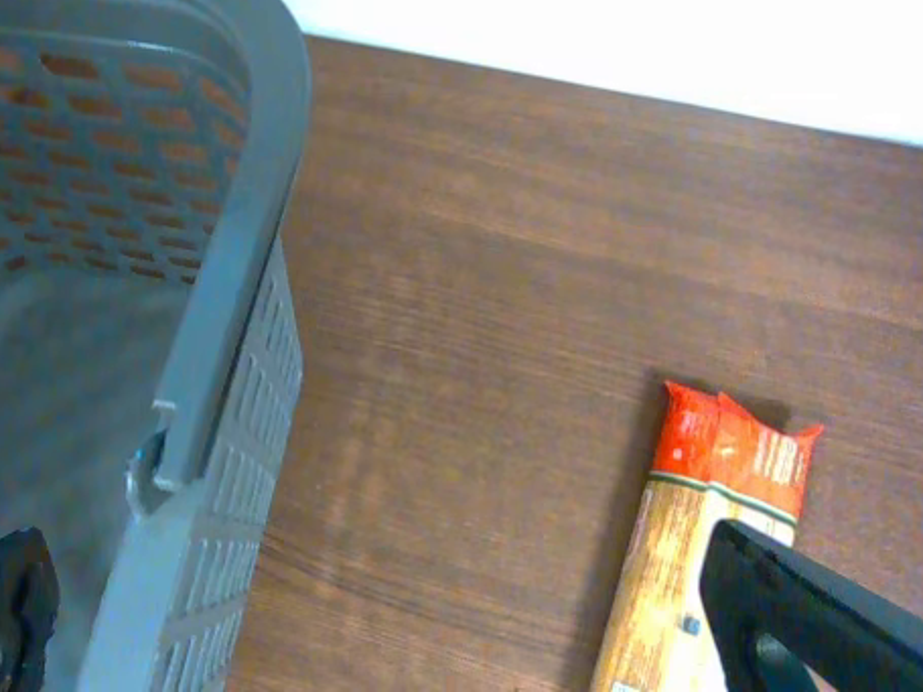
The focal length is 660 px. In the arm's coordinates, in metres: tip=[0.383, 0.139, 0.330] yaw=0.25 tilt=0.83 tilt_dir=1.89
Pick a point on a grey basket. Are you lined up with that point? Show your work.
Grey basket: pixel (19, 124)
Where the gripper would land if it went straight down: (421, 581)
Gap right in the image ≈ -0.189 m
Gap up in the image ≈ 0.201 m
Image right, in the arm's axes = (cos(yaw), sin(yaw)) = (cos(0.25), sin(0.25)) = (0.969, 0.247)
Image up, in the arm's axes = (-sin(yaw), cos(yaw)) = (-0.247, 0.969)
Move = gap right × image right + gap up × image up = -0.189 × (0.969, 0.247) + 0.201 × (-0.247, 0.969) = (-0.233, 0.148) m
Target = tip + move = (0.383, 0.139) + (-0.233, 0.148) = (0.150, 0.287) m
Length of the move = √((-0.233)² + 0.148²) = 0.276 m
Lined up (within 0.02 m)? 0.276 ≥ 0.02, so no
